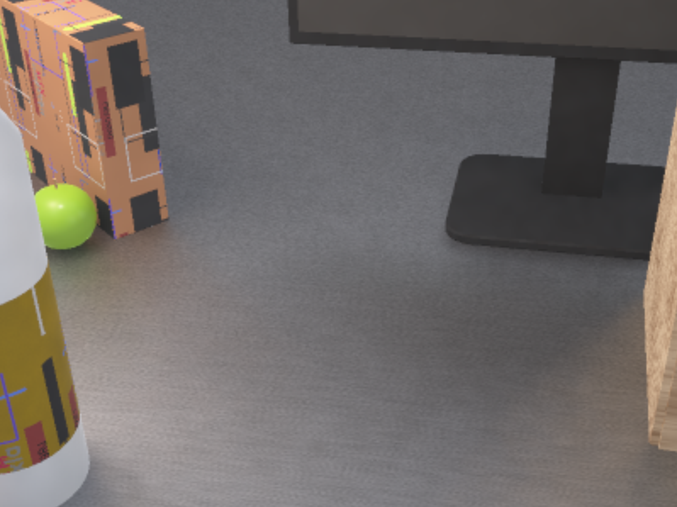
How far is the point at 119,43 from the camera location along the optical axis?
0.83 meters

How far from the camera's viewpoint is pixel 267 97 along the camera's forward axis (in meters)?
1.19

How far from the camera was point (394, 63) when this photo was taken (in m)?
1.27

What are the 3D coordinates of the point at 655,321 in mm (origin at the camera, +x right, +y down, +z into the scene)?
(224, 48, 706)

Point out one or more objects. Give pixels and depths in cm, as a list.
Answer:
- box (68, 89): 86.7 cm

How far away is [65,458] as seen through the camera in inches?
24.17

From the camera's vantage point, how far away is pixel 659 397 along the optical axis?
639 mm

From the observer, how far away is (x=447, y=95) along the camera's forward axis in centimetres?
117.9

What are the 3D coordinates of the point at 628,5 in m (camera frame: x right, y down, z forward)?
(0.238, -0.203, 0.832)

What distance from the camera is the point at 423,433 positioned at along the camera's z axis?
674mm

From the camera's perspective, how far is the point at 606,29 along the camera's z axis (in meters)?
0.84
